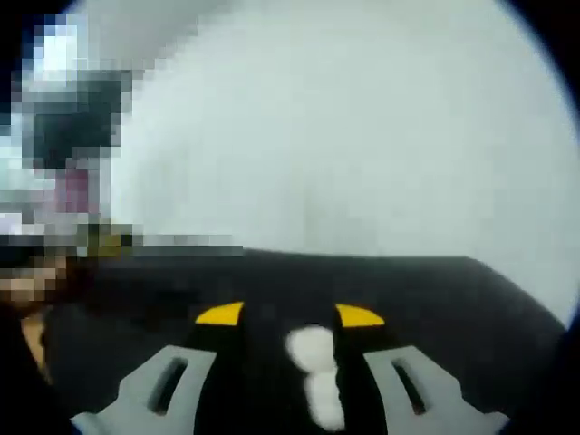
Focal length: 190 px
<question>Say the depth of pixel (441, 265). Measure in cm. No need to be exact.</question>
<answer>38 cm</answer>
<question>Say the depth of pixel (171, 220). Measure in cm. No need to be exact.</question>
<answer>85 cm</answer>
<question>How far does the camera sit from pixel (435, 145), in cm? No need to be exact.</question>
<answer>43 cm</answer>
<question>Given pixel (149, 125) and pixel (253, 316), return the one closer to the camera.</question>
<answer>pixel (253, 316)</answer>
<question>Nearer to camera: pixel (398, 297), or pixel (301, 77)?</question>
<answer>pixel (398, 297)</answer>
